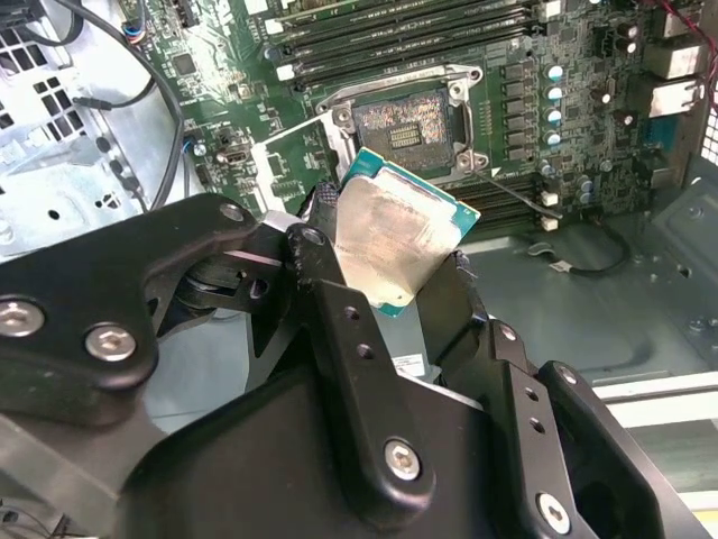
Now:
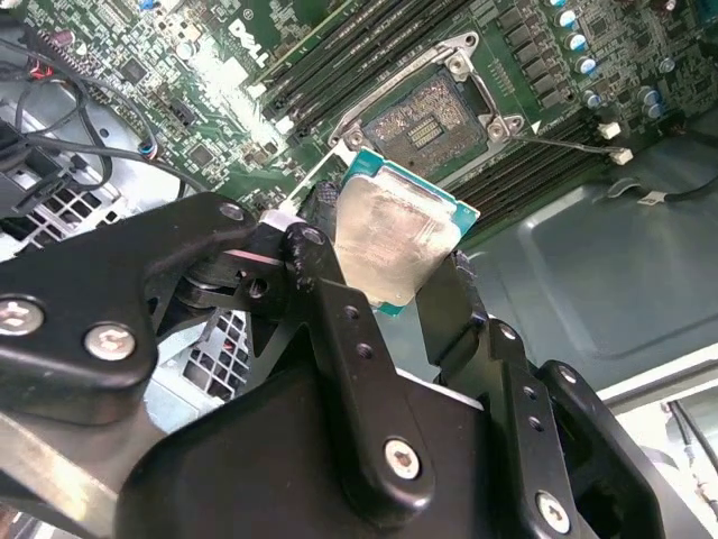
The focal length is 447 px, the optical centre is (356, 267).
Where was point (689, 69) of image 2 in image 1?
[619, 176]
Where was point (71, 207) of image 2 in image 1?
[11, 51]
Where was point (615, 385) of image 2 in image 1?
hidden
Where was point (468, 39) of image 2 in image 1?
[473, 73]
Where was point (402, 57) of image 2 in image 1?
[413, 62]
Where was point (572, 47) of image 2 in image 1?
[549, 119]
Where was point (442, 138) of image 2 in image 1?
[417, 148]
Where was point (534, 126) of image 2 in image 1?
[494, 170]
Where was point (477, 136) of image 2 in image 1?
[446, 159]
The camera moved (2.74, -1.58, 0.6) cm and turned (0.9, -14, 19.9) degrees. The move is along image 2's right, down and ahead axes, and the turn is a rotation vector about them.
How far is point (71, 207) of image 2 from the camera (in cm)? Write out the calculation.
In image 1: (11, 51)
Lens distortion: small
Without the rotation = (11, 51) rotated by (-0.9, 14, -19.9) degrees = (119, 184)
Shift in x = 119 - 71 = 48 px
Pixels from centre = 119 - 356 = -237 px
Depth = (focal length * move right - pixels from centre * move ahead) / shift = (447 * 2.74 - (-237) * 0.6) / 48 = (1224.78 - (-142.2)) / 48 = 1366.98 / 48 = 28.5 cm
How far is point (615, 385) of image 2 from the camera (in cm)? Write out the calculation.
In image 1: hidden, so can't triangulate
Estimated depth ≈ 18.1 cm
